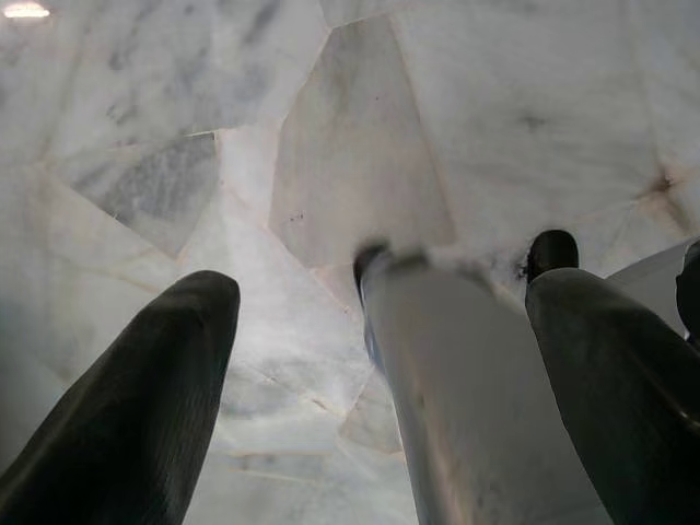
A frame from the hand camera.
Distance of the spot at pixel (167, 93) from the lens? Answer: About 23.3 inches.
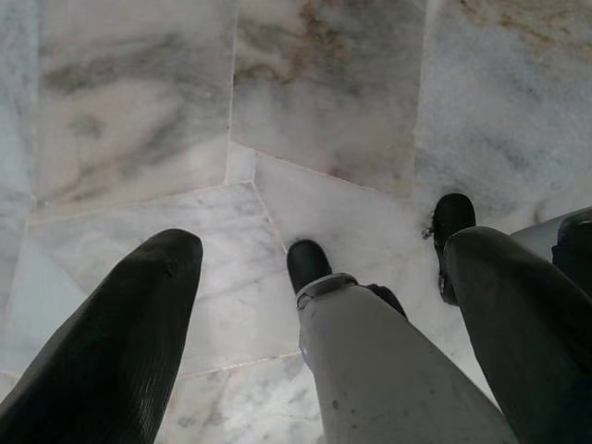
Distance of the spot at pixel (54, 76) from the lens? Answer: About 22.1 inches.
